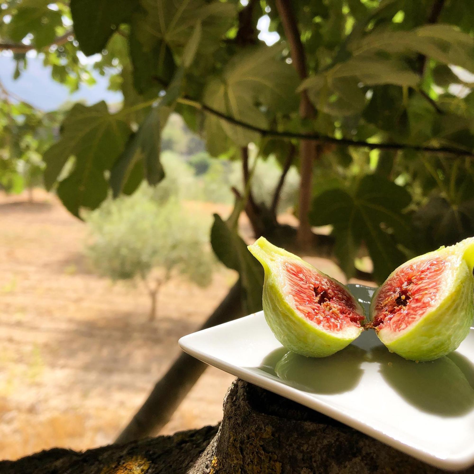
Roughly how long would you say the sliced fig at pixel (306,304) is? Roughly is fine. Approximately 6 centimeters
